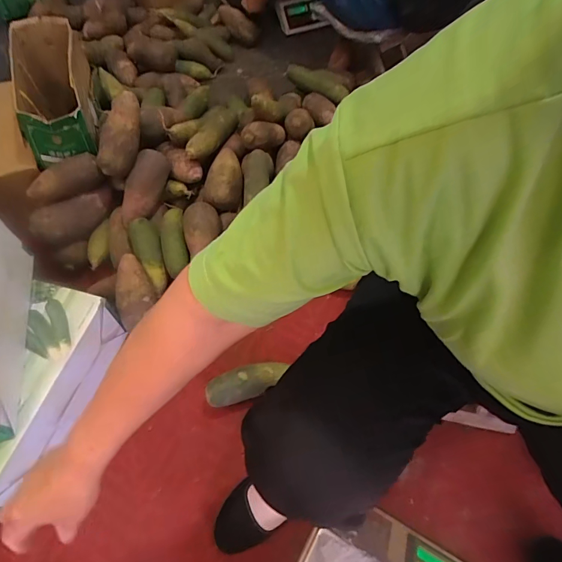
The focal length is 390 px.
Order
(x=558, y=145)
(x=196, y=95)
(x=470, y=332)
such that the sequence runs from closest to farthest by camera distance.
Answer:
(x=558, y=145), (x=470, y=332), (x=196, y=95)

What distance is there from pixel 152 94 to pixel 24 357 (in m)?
0.76

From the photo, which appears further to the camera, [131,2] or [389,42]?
[131,2]

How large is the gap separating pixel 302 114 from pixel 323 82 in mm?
262

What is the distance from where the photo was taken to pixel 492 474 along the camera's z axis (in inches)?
26.39

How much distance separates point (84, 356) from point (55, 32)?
0.83m

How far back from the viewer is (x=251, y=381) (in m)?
0.70

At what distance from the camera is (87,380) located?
70.0cm

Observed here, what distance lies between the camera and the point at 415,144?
0.611 feet

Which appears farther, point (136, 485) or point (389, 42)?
point (389, 42)

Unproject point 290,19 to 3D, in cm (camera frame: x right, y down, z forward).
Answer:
(3.3, -93.5, 138.5)

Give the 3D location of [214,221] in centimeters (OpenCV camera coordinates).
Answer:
(-14.1, -12.6, 82.6)

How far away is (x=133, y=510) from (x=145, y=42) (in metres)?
1.29

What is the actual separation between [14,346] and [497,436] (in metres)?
0.85

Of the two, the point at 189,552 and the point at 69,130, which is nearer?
the point at 189,552

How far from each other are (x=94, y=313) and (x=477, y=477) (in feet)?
2.40

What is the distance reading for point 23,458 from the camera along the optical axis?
0.61 meters

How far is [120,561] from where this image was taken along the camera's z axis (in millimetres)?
613

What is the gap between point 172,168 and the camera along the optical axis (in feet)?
2.96

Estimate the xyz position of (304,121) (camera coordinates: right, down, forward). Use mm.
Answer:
(56, -373, 910)

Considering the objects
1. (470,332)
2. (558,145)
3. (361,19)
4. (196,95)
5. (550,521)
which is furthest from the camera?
(196,95)

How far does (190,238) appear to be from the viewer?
816mm

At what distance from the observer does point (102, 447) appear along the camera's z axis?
34.4 cm
